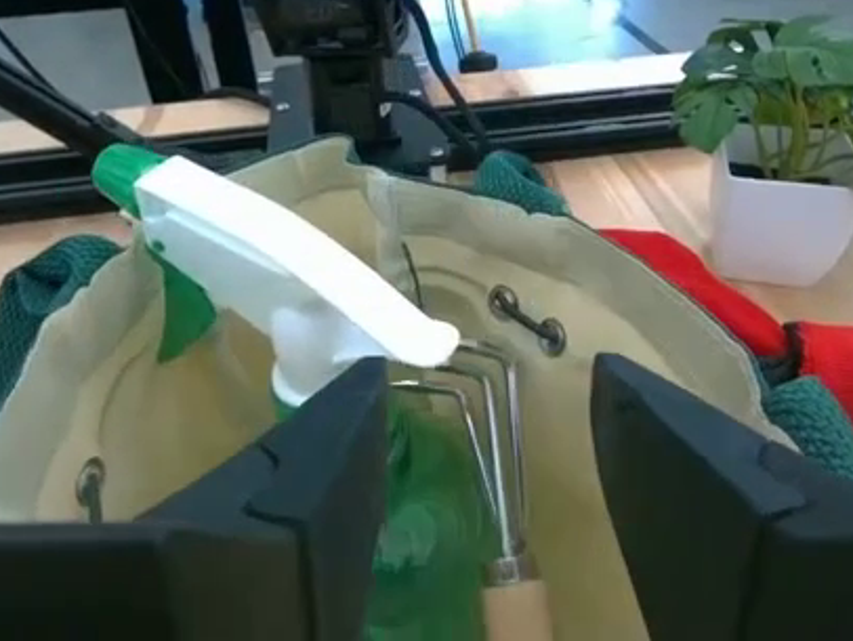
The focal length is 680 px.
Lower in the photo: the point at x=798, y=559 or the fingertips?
the point at x=798, y=559
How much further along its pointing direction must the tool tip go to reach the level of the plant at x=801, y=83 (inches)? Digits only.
8.1
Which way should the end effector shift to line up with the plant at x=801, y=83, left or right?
right
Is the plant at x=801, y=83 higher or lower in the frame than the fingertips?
higher
